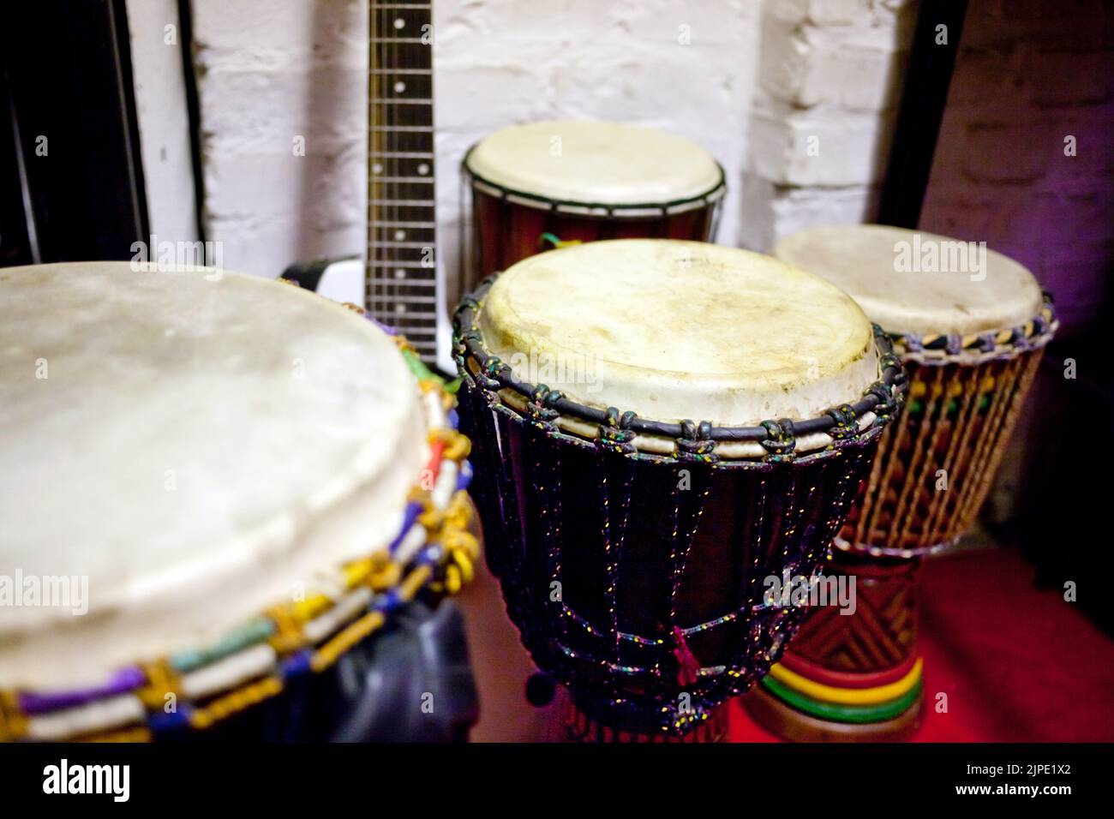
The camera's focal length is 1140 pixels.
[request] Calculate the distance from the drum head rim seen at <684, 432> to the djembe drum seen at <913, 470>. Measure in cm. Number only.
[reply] 40.9
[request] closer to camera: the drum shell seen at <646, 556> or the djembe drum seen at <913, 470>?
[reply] drum shell
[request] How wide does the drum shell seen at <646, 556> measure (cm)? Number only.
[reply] 25.4
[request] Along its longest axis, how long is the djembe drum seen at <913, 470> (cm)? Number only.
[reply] 49.5
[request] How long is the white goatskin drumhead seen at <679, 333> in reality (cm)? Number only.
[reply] 29.4
